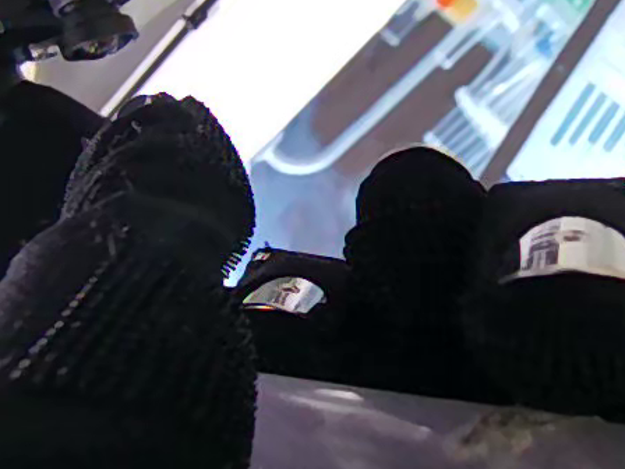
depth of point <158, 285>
Measured from the camera, point <158, 285> is 3.1 inches away.

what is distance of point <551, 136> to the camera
By my estimate, point <551, 136> is 33.8 inches from the camera.

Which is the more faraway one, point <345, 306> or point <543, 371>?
Checking point <345, 306> against point <543, 371>, the farther from the camera turns out to be point <345, 306>.

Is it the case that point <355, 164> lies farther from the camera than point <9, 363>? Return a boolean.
true

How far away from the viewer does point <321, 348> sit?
Point <321, 348> is at a depth of 4.4 inches.

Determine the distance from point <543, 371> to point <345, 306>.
The estimated distance from point <345, 306> to point <543, 371> is 1.4 inches.

